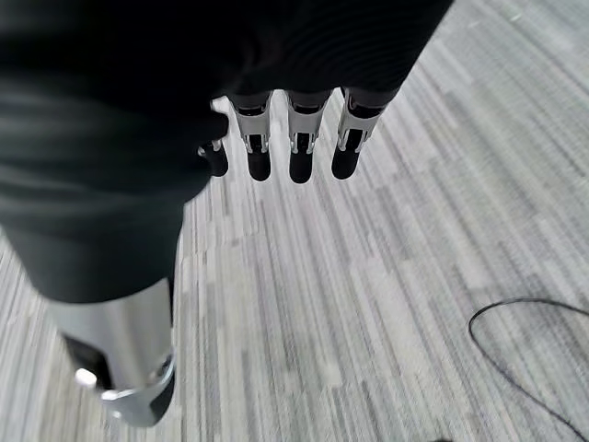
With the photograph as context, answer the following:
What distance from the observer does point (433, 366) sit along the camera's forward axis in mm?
603

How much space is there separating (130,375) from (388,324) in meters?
0.688

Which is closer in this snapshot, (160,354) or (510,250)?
(160,354)

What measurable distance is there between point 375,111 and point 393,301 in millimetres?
645

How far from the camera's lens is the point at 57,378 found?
103.7cm

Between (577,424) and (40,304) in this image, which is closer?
(577,424)

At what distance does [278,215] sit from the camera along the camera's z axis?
0.919 meters

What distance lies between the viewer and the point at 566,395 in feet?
1.649

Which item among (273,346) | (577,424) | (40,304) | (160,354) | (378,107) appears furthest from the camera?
(40,304)

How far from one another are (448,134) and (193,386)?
3.212ft

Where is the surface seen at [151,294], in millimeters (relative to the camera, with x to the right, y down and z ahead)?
(-29, 13, 66)

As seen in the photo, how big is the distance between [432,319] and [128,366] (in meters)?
0.697

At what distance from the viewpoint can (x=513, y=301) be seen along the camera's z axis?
591mm

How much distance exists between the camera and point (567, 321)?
54.1 centimetres

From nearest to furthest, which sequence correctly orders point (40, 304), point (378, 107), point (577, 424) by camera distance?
point (378, 107) → point (577, 424) → point (40, 304)

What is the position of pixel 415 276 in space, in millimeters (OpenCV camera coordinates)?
(319, 98, 684)

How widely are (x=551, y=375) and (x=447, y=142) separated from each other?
57.1cm

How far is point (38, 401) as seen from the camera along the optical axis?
103.1 centimetres

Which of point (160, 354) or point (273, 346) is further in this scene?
point (273, 346)

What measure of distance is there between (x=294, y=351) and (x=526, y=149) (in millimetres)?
742

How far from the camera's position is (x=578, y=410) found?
0.488 meters

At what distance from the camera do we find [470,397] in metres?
0.559

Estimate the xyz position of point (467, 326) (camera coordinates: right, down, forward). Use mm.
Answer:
(391, 190, 605)
